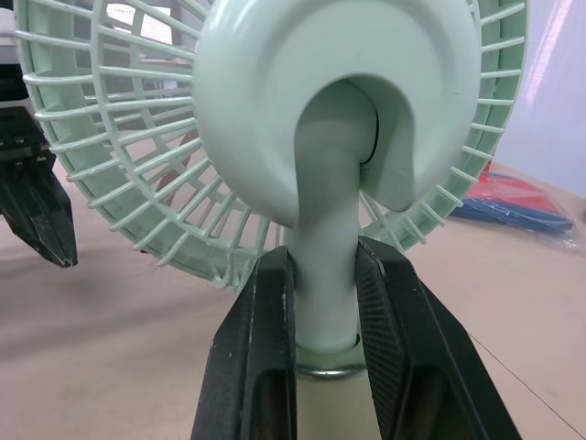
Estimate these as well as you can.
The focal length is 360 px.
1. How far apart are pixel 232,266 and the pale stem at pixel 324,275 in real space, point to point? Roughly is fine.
3 cm
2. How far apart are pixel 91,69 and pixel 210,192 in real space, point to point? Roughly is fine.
4 cm
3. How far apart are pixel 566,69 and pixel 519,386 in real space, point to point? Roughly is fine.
63 cm
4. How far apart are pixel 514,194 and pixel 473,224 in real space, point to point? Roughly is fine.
6 cm
